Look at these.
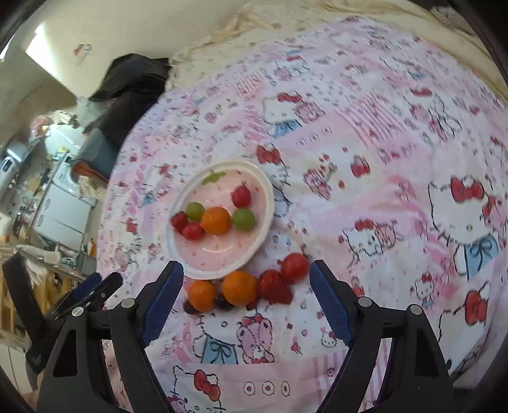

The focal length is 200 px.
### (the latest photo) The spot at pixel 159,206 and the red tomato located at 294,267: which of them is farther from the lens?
I'd go with the spot at pixel 159,206.

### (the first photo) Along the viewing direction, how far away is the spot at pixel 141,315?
Depth: 6.5 cm.

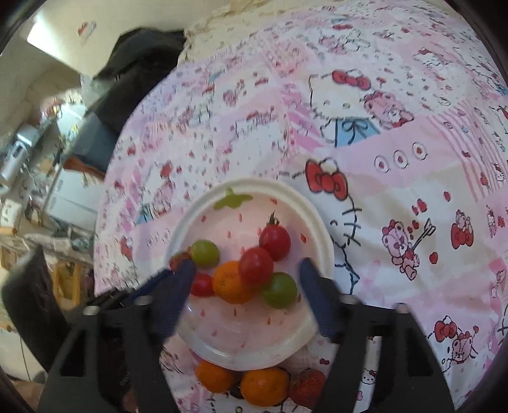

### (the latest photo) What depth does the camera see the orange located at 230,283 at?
I'd say 16.4 cm.

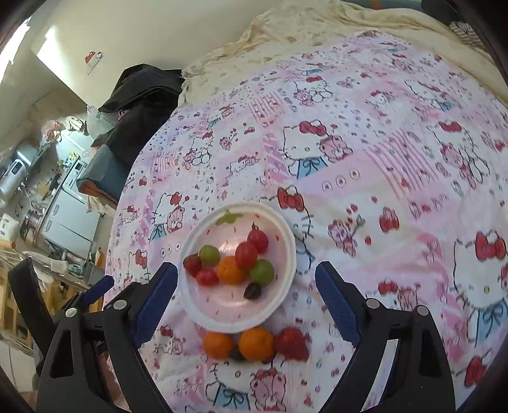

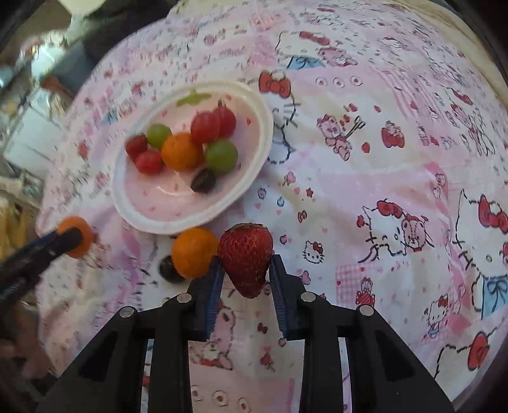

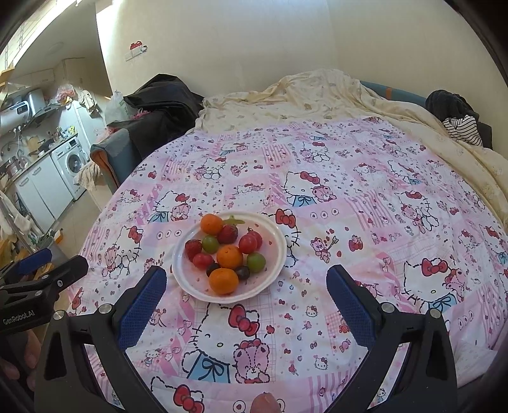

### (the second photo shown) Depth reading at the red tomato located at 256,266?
Depth: 15.0 cm.

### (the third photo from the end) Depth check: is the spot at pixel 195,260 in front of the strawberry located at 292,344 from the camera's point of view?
No

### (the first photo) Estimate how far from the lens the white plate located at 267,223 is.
Somewhere near 24.3 cm.

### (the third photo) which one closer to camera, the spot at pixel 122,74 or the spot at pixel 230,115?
The nearer one is the spot at pixel 230,115.

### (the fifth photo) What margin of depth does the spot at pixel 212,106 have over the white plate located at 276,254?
Around 101.3 cm deeper.

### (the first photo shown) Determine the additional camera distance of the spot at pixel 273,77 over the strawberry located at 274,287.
It's 20.1 cm deeper.

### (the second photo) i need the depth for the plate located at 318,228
Estimated at 15.3 cm.

